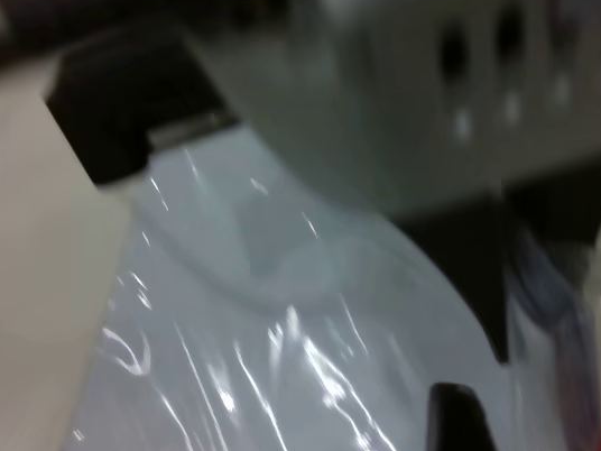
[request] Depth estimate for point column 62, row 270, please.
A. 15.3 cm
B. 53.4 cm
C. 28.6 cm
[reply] C
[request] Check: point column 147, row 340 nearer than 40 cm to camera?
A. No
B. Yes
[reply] B
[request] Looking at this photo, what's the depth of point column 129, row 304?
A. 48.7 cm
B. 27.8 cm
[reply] B
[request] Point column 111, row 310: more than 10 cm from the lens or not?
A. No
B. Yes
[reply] B
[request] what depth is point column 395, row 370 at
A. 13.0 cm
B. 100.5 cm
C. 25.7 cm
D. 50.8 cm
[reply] C
